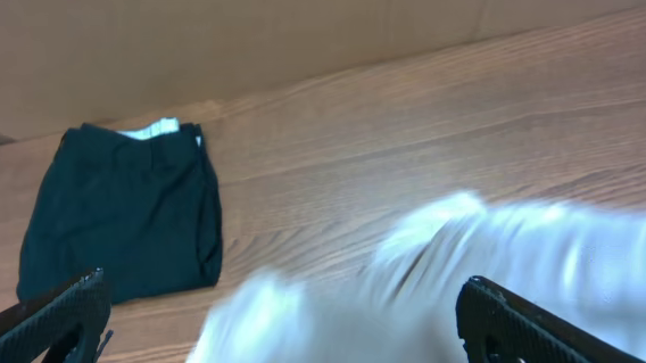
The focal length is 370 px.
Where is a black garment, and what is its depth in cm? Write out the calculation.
Pixel: (127, 220)
Endpoints: (33, 213), (220, 213)
Span in pixels = 220 - 33 = 187 px
Actual span ≈ 27.0 cm
Distance = focal length · actual span / span in pixels = 370 · 27.0 / 187 = 53.4 cm
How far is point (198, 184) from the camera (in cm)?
53.3
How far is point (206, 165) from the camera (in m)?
0.559
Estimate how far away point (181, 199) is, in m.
0.522
